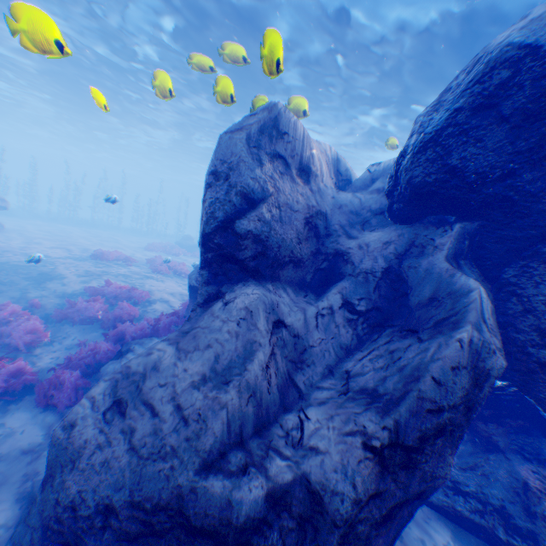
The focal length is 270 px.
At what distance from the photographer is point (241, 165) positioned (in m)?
5.20

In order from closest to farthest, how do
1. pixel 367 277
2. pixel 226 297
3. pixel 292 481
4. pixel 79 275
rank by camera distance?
pixel 292 481 → pixel 226 297 → pixel 367 277 → pixel 79 275

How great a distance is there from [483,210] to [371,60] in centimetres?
1217

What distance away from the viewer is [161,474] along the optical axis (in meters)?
3.64

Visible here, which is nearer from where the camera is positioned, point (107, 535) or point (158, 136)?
point (107, 535)

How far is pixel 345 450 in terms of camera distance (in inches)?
140

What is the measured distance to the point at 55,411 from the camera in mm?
6379

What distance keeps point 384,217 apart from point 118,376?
6314 mm

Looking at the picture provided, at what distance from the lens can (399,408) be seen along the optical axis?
3594 mm

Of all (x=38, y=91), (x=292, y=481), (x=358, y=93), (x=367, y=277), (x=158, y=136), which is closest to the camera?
(x=292, y=481)

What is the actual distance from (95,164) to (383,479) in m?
88.6

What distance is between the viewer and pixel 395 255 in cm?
563

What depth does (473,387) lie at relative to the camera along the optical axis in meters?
3.90

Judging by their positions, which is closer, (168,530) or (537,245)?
(168,530)

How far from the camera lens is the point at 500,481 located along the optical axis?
512 centimetres

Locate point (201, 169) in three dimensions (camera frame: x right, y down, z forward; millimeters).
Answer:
(-12761, -18569, 48906)

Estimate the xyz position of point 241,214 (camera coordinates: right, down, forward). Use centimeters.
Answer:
(-63, -114, 534)

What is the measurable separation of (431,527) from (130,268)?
1759 centimetres

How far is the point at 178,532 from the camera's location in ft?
11.8

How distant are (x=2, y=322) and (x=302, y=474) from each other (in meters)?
11.0

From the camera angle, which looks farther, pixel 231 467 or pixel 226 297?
pixel 226 297

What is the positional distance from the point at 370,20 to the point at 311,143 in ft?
28.1

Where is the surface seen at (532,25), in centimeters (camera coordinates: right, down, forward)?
(378, -361, 397)
